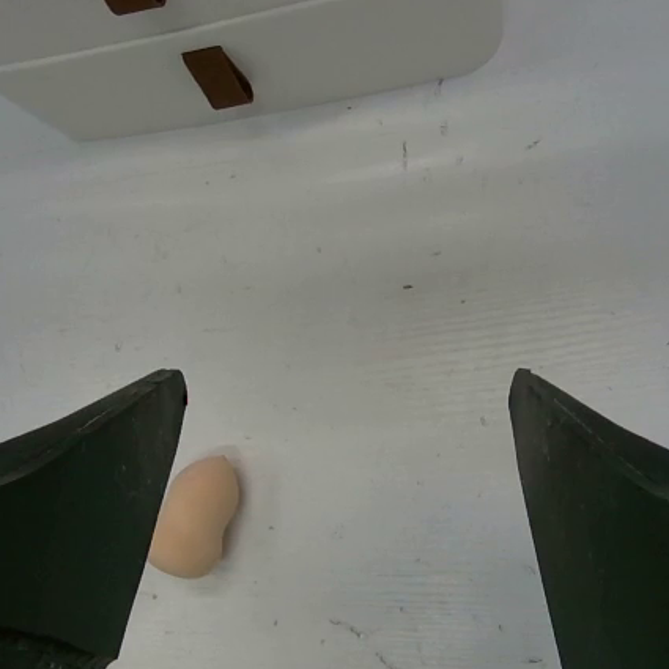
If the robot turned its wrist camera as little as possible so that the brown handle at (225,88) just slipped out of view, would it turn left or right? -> Right
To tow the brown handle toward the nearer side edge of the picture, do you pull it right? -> No
